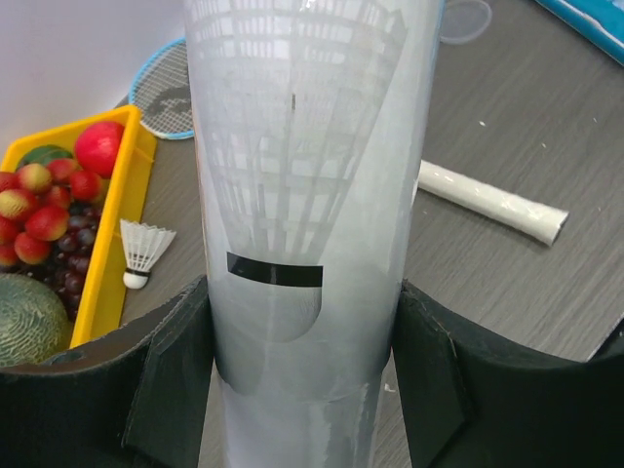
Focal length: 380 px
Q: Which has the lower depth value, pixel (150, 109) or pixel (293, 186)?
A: Pixel (293, 186).
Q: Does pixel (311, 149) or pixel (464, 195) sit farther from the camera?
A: Pixel (464, 195).
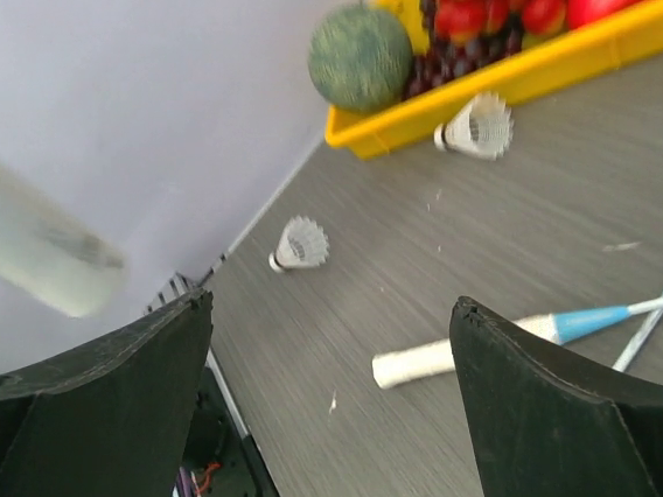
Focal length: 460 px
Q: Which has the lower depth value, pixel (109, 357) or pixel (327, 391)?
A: Pixel (109, 357).
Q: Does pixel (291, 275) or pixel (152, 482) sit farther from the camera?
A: Pixel (291, 275).
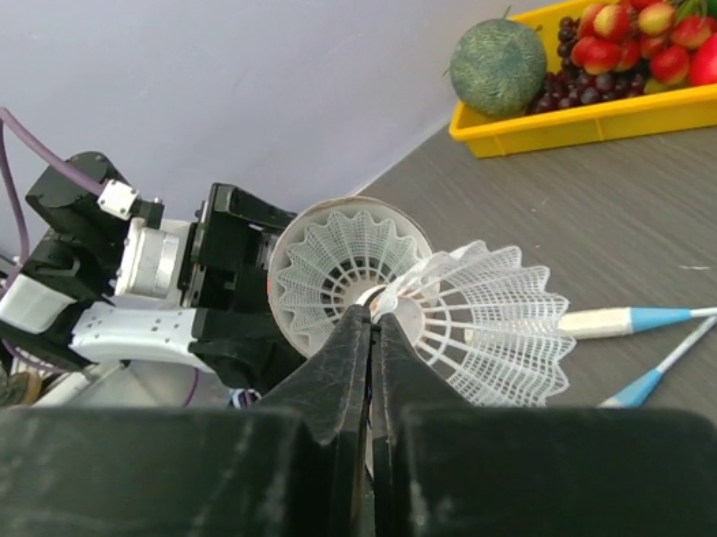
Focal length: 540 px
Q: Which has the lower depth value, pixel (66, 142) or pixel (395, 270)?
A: Pixel (395, 270).
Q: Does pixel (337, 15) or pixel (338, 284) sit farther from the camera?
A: Pixel (337, 15).
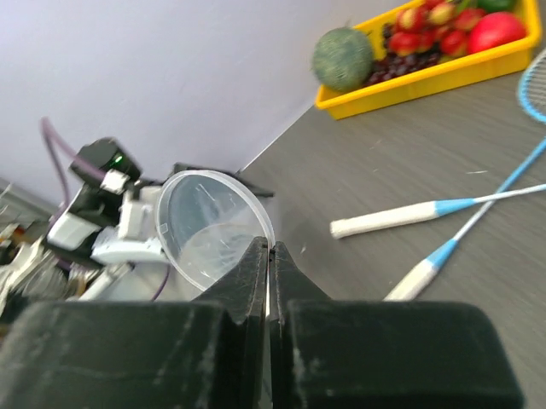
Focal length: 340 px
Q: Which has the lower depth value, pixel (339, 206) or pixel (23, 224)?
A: Pixel (339, 206).
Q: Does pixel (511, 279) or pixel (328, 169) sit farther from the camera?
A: Pixel (328, 169).
